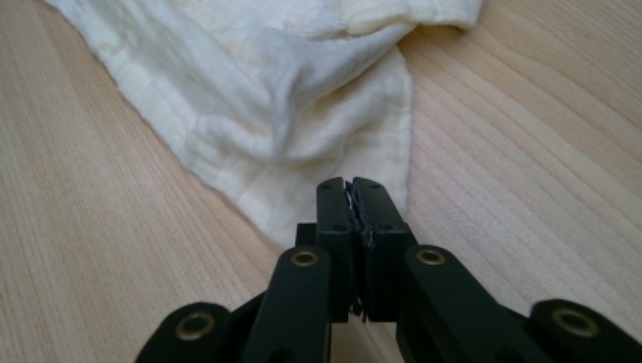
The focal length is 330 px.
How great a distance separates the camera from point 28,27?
16.2 centimetres

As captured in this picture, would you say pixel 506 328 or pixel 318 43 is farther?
pixel 318 43

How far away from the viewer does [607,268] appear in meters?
0.103

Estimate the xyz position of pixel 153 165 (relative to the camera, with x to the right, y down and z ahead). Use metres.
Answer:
(-0.066, -0.006, 0.129)

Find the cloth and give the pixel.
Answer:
(289, 99)

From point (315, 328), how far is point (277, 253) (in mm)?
60

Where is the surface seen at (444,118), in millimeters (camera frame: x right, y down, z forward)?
(48, -24, 126)

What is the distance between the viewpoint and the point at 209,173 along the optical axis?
125mm

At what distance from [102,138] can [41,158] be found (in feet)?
0.085

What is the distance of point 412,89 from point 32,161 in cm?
15.7

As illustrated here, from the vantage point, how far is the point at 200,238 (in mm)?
117

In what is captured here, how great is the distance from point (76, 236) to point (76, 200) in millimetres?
15

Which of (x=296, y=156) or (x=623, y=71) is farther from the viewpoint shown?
(x=623, y=71)

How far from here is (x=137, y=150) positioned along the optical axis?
132mm

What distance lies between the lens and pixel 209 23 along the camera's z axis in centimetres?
14.2

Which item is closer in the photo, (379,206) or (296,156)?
(379,206)

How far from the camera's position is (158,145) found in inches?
5.19

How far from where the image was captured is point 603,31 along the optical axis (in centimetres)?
13.5
